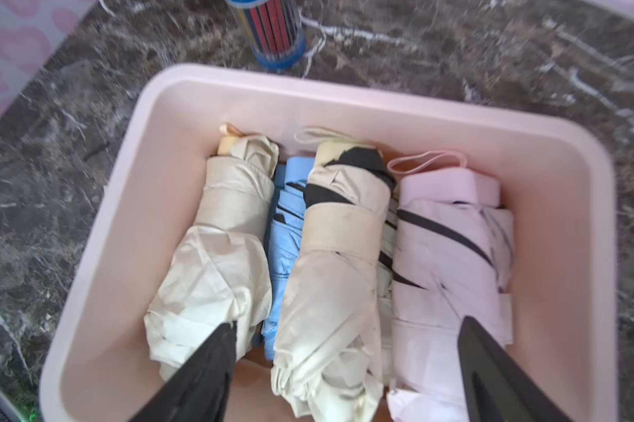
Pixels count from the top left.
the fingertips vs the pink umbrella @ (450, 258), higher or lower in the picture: Lower.
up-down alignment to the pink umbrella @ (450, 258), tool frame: Down 28 millimetres.
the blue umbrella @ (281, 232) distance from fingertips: 133 millimetres.
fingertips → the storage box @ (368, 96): 133 millimetres.
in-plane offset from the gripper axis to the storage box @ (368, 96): Right 17 millimetres; up 53 millimetres.
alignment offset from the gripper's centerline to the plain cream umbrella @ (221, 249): Left 84 millimetres; down 41 millimetres.
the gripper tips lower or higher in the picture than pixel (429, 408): Higher.
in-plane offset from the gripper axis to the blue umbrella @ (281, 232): Left 46 millimetres; down 44 millimetres.
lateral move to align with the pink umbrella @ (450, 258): Right 66 millimetres.
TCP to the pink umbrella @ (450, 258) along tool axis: 71 millimetres.
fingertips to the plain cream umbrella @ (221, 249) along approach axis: 94 millimetres.
